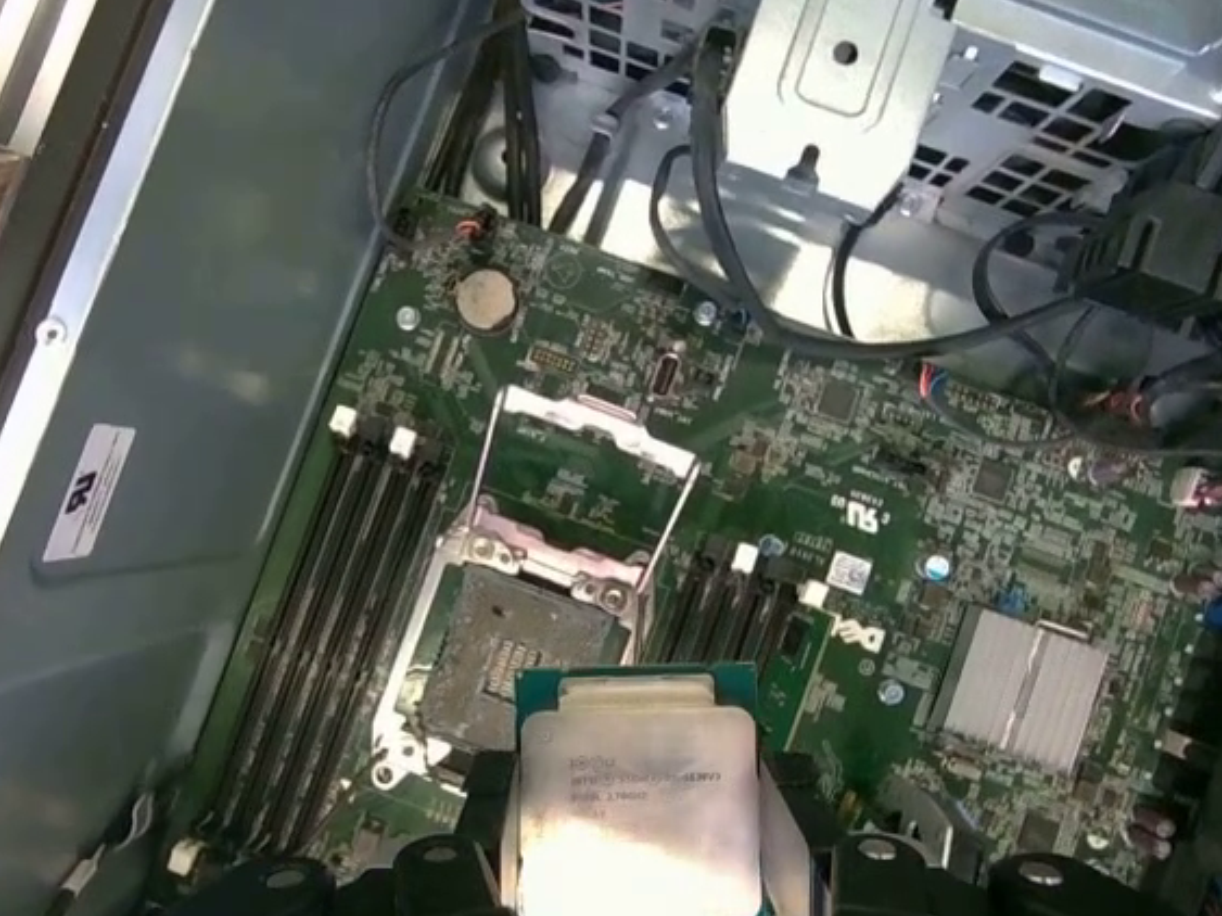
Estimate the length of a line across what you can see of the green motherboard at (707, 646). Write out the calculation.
Real span ≈ 29.9 cm
Edges: (287, 506), (1140, 791)
Apparent span = √((1140 − 287)² + (791 − 506)²) = 899 px
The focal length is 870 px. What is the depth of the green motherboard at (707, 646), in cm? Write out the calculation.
Distance = focal length × real span ÷ apparent span = 870 × 29.9 ÷ 899 = 28.9 cm
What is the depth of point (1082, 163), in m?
0.254
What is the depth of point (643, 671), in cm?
16.5
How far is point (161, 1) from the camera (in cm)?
14.5
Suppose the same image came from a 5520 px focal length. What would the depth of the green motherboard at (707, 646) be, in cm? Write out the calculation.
Distance = focal length × real span ÷ apparent span = 5520 × 29.9 ÷ 899 = 183.6 cm
